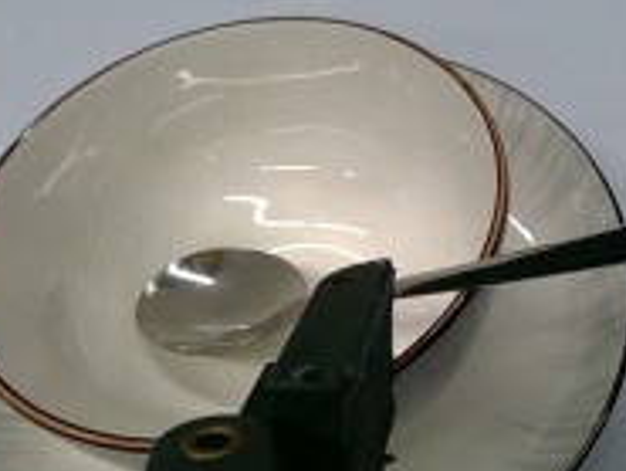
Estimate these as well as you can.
How far away does the metal spoon at x=218, y=303 sit from the point where this was shot? Report lengths in cm.

Approximately 20.6 cm

What is the depth value of the spot at x=235, y=387? Report lengths in cm.

Approximately 19.9 cm

Give me the range from the camera to the spot at x=160, y=106. Report lengths in cm.

Approximately 20.1 cm

Which of the spot at x=546, y=198 and the spot at x=583, y=89 is at the front, depth-wise?

The spot at x=546, y=198

Let me know whether the spot at x=323, y=116 is farther from the camera than 9 cm. Yes or no?

Yes

Tell me how far it is between the metal spoon at x=218, y=303 and the spot at x=546, y=198. Report lengths in cm.

Approximately 9.8 cm

The spot at x=434, y=62: more than 40 cm from the lens or not? Yes or no?

No

Check whether the distance from the camera to the spot at x=5, y=418 exceeds 10 cm. Yes or no?

Yes

